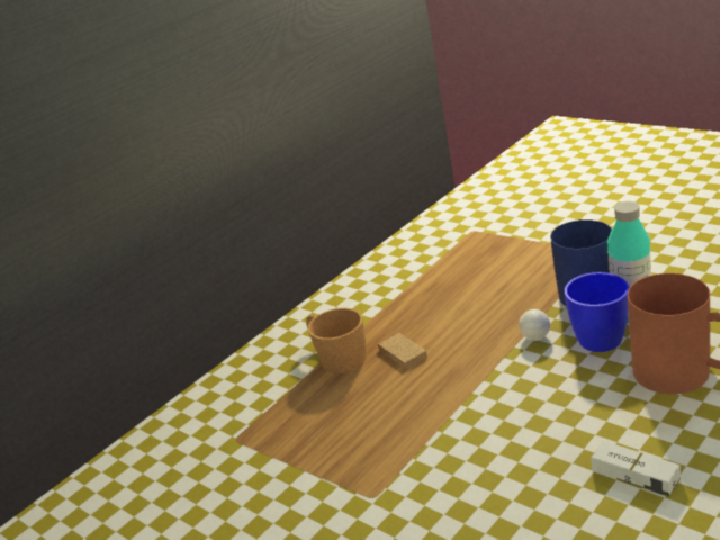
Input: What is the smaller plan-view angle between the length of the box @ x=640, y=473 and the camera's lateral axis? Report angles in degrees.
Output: 39 deg
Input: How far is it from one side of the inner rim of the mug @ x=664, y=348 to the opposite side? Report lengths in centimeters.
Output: 8.5 centimetres
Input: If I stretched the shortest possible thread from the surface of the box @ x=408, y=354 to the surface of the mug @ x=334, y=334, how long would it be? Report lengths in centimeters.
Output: 1.6 centimetres
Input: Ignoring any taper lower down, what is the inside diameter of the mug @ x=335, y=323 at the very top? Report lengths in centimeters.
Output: 6.7 centimetres
